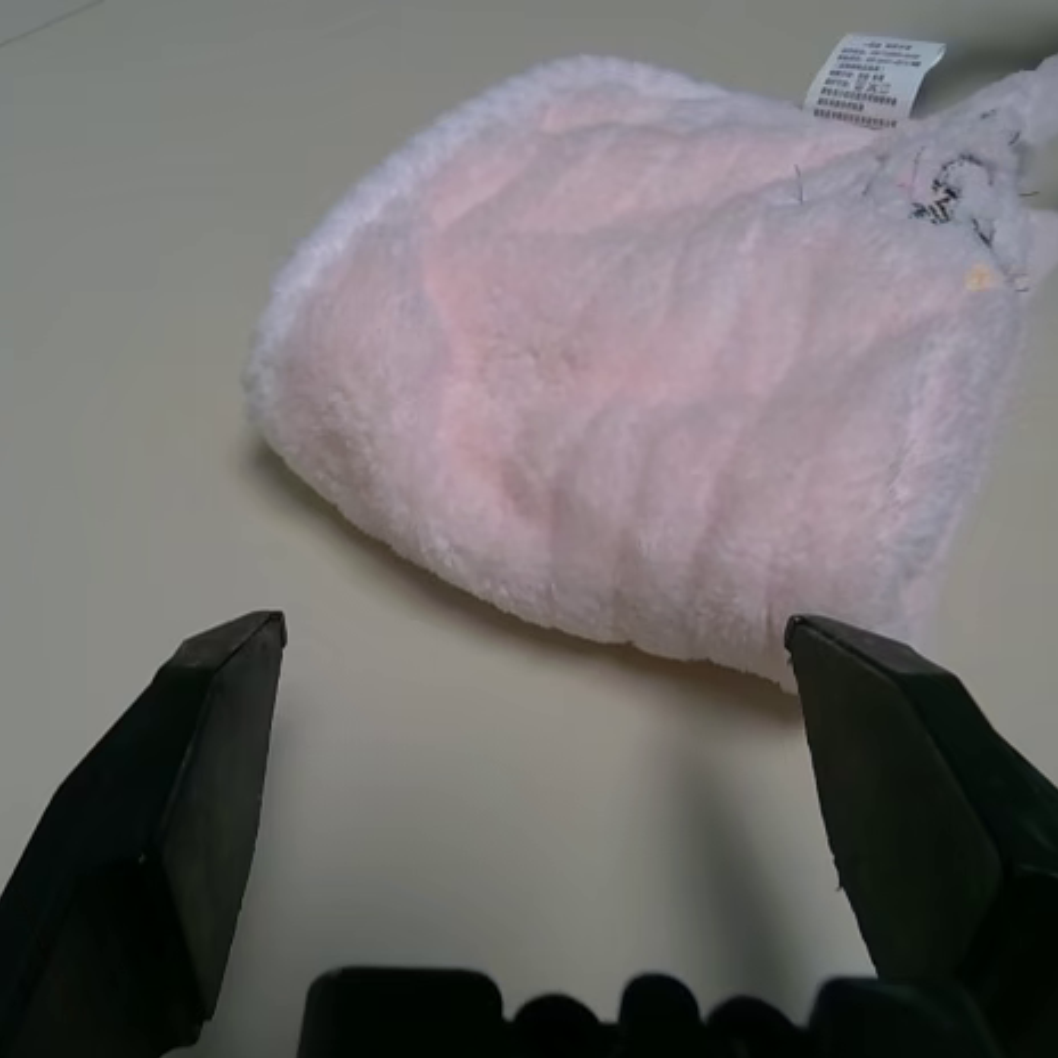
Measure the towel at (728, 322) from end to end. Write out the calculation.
Actual size ≈ 13.3 cm
Endpoints: (320, 224), (1009, 390)
Size in pixels = √((1009 - 320)² + (390 - 224)²) = 709 px
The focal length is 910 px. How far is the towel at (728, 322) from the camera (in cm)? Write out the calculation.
Depth = focal length × actual size / size in pixels = 910 × 13.3 / 709 = 17.1 cm
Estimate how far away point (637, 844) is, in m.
0.150
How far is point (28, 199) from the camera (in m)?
0.278
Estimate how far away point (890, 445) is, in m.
0.143
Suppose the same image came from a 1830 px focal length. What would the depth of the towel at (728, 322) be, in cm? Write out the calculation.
Depth = focal length × actual size / size in pixels = 1830 × 13.3 / 709 = 34.3 cm
